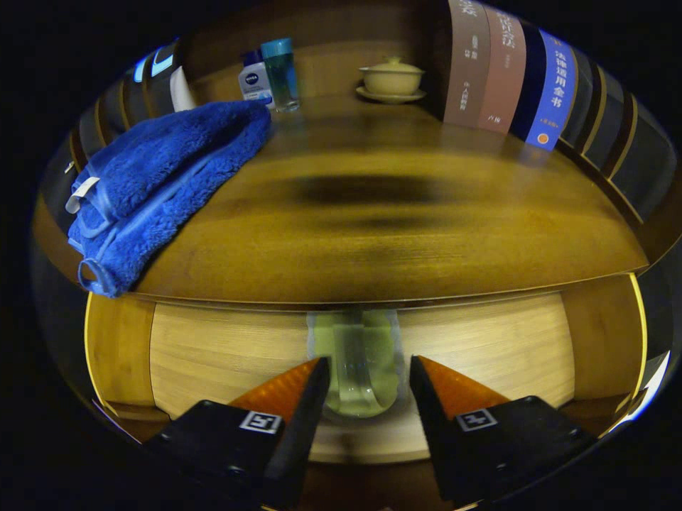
Input: Find the saucer. Give the pixel, then the depth in millimeters.
Output: 392,98, 203 mm
Input: Give the pixel coordinates of the brown wooden countertop.
Output: 393,234
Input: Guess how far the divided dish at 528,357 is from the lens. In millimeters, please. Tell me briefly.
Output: The camera can't see the divided dish from here.
